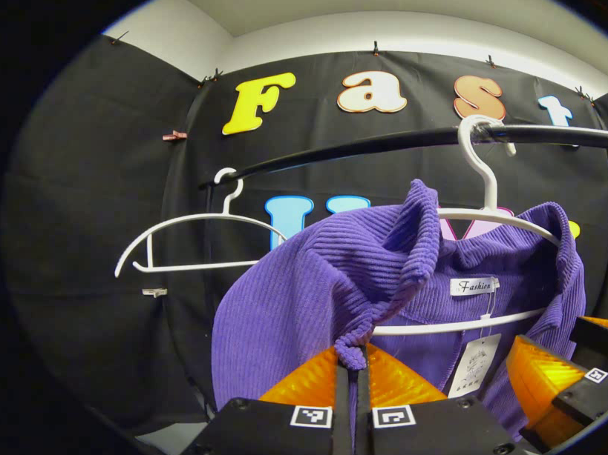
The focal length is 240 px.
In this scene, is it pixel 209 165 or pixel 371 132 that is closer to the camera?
pixel 371 132

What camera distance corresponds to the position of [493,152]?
529 millimetres

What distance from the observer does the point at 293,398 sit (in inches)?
2.93

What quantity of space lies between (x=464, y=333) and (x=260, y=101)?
39.33 inches

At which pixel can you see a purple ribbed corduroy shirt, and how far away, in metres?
(292, 296), 0.133 metres

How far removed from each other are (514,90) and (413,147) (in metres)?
0.903

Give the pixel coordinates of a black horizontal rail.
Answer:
[566,136]

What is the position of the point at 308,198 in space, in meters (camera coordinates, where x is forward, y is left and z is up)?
(0.722, -0.012, 0.099)

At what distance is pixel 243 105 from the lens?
836 millimetres

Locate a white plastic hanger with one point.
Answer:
(488, 214)

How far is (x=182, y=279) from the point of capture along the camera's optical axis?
847 mm

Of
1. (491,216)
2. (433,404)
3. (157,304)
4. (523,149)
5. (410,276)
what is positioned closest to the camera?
(433,404)

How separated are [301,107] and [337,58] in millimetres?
325

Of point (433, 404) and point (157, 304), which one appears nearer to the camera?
point (433, 404)

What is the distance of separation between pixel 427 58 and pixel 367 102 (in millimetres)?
384

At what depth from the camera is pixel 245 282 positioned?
5.90 inches

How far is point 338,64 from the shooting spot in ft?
2.407

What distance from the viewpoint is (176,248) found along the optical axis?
2.829 ft

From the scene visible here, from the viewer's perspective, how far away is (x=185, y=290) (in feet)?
2.759

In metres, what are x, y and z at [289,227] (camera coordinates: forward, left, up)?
(0.726, 0.046, 0.001)
